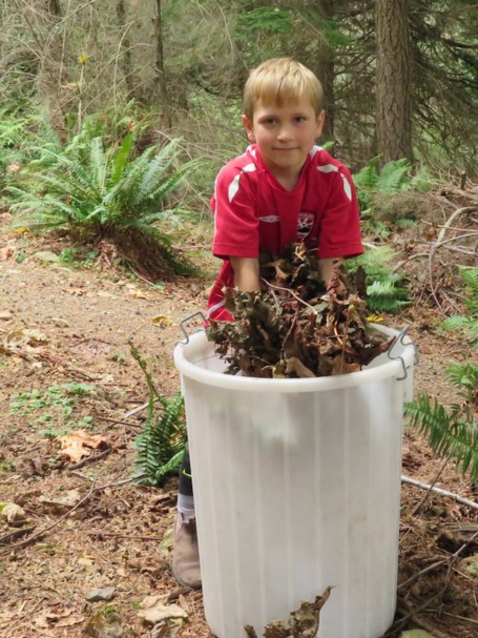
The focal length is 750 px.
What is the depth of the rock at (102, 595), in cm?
232.4
